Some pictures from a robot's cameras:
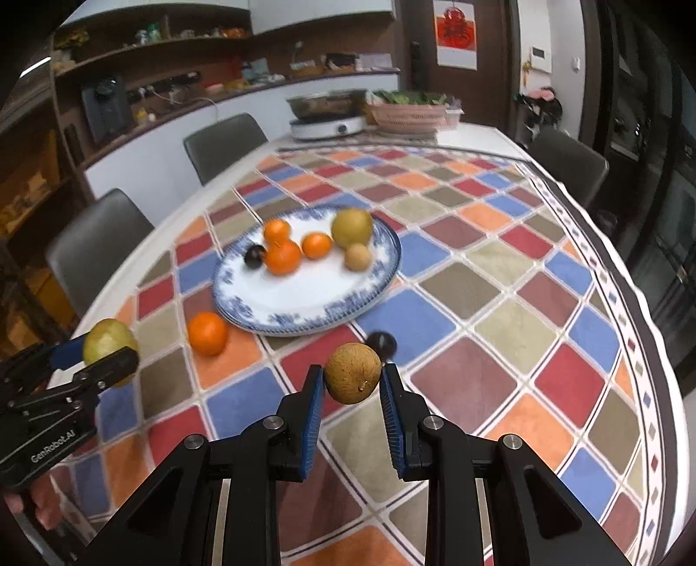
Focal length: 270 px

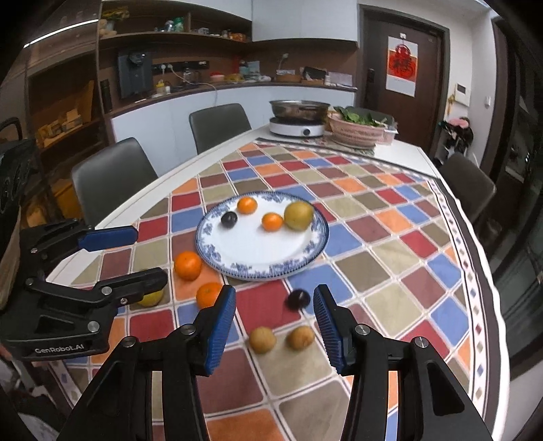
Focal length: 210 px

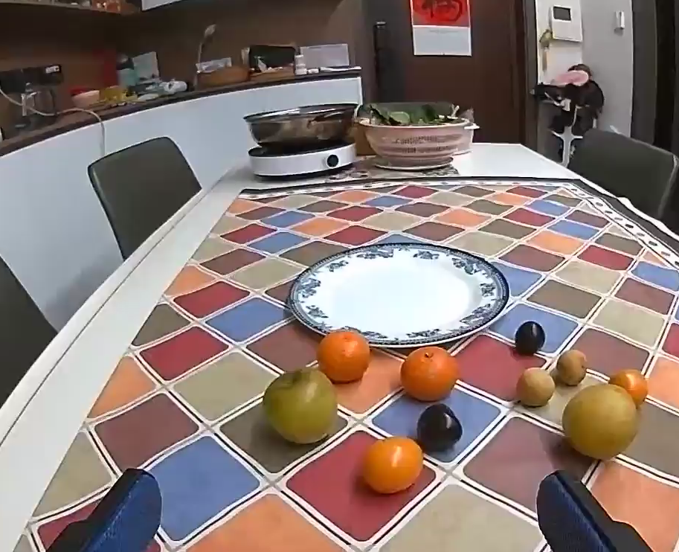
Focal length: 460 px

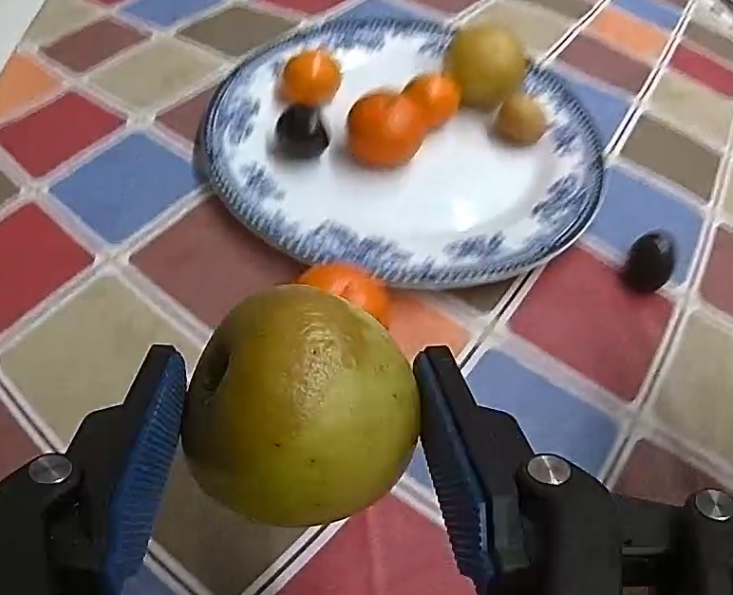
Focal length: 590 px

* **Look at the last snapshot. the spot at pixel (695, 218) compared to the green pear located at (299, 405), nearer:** The green pear located at (299, 405)
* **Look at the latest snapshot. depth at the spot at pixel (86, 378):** 213 mm
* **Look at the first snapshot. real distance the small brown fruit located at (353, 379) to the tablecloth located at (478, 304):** 182 mm
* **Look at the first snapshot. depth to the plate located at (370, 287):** 250 mm
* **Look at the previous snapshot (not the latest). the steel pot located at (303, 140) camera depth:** 966 mm
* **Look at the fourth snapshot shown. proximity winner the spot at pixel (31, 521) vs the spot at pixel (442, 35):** The spot at pixel (31, 521)
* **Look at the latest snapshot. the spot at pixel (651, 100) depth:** 361 mm
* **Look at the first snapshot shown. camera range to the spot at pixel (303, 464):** 62 mm
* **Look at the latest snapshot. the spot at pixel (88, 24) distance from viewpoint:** 374 mm
